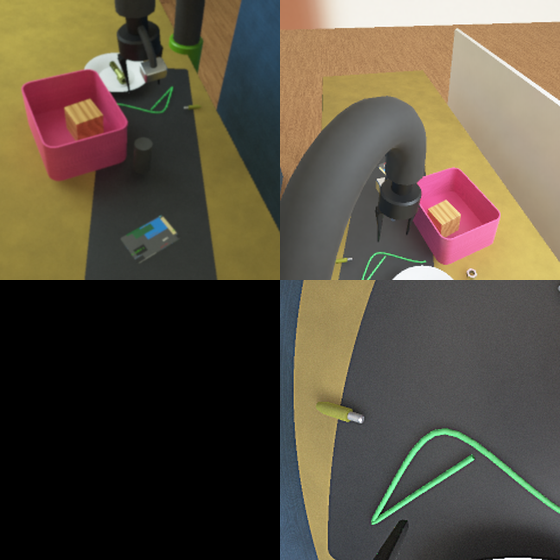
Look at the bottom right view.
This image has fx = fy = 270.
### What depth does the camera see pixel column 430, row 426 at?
About 0.158 metres.

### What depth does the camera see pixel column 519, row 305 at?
About 0.123 metres.

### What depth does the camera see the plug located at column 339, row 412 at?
About 0.171 metres.

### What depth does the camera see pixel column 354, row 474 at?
About 0.190 metres.

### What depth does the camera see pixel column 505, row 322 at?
About 0.128 metres.

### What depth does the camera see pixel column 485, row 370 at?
About 0.138 metres.

